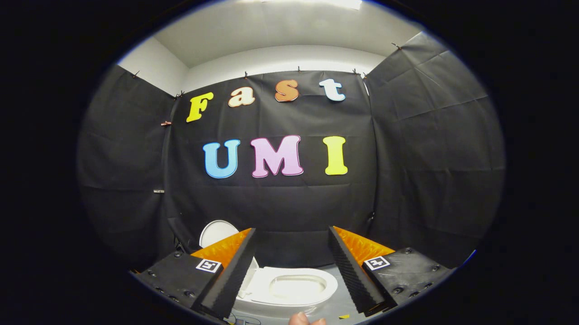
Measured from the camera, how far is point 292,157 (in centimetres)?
102.7

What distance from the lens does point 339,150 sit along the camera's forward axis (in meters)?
1.03

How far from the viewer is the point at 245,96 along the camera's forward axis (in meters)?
1.07

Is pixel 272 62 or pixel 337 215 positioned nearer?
pixel 337 215

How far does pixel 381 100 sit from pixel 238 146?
1239mm

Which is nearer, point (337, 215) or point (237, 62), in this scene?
point (337, 215)

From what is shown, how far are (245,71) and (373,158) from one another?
1.53 meters

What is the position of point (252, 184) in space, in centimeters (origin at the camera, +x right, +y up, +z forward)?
(-29.7, -16.7, 101.8)

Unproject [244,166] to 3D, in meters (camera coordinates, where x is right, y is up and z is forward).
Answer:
(-0.364, -0.017, 1.026)

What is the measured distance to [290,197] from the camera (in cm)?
101.2

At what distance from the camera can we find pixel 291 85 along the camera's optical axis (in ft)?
3.55

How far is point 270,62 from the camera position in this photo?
3.705 ft

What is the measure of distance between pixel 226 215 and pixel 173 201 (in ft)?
1.99

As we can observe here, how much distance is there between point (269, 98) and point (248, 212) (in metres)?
1.05

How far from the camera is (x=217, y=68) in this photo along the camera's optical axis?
1128mm

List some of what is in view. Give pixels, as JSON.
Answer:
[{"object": "seat", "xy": [296, 288]}, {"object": "square black-and-white coded tag", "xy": [208, 266]}, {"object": "lid", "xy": [216, 233]}]

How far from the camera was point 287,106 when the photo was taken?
3.482ft
